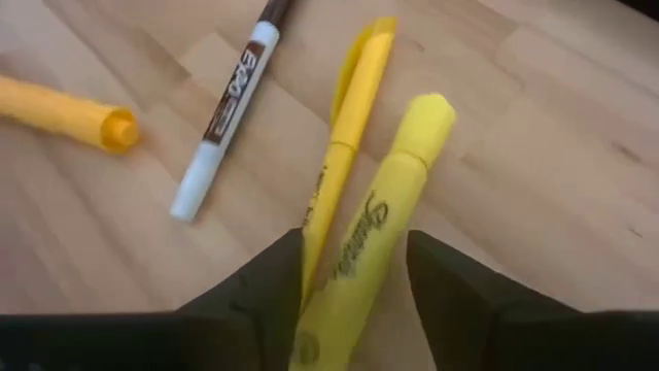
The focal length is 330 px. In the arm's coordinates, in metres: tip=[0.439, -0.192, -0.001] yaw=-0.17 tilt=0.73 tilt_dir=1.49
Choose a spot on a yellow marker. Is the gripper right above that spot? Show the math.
Yellow marker: at (386, 207)
Where the gripper would land: (359, 244)
Gap right in the image ≈ 0.009 m
Gap up in the image ≈ 0.010 m
Image right, in the arm's axes = (cos(yaw), sin(yaw)) = (cos(-0.17), sin(-0.17)) = (0.986, -0.169)
Image up, in the arm's axes = (-sin(yaw), cos(yaw)) = (0.169, 0.986)
Move = gap right × image right + gap up × image up = 0.009 × (0.986, -0.169) + 0.010 × (0.169, 0.986) = (0.011, 0.008) m
Target = tip + move = (0.439, -0.192) + (0.011, 0.008) = (0.450, -0.184) m
Distance to move = √(0.011² + 0.008²) = 0.014 m
Lined up (within 0.02 m)? 0.014 < 0.02, so yes
